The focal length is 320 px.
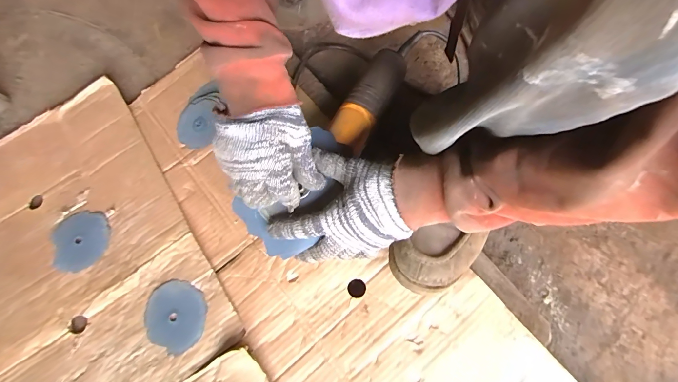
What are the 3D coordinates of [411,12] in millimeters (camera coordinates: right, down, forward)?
(36, -87, 156)

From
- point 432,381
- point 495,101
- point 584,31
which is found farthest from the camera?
point 432,381

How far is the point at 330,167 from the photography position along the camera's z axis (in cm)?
37.0

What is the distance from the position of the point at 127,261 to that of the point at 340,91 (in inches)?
16.98

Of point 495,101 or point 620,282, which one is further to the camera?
point 620,282

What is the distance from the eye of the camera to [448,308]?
416mm

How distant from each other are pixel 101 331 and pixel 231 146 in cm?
33.6

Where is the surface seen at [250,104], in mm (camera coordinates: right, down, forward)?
(-89, -87, 323)

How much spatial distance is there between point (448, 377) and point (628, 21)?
407mm

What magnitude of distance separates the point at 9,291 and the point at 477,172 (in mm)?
626

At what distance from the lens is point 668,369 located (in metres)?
0.402

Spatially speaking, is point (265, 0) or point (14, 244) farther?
point (14, 244)

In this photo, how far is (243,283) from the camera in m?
0.444

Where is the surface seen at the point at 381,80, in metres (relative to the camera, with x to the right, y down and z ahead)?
(0.059, -0.153, 0.440)

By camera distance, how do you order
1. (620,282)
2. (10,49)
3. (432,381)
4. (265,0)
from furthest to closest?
(10,49) → (620,282) → (432,381) → (265,0)

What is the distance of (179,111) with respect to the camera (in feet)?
1.723

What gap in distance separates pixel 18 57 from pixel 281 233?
0.655 m

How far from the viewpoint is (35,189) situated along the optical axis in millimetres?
503

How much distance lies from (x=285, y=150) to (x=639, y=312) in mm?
506

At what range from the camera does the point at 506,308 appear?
0.412m

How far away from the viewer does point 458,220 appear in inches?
11.83

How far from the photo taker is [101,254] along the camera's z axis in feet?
1.530

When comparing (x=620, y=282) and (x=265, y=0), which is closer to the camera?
(x=265, y=0)
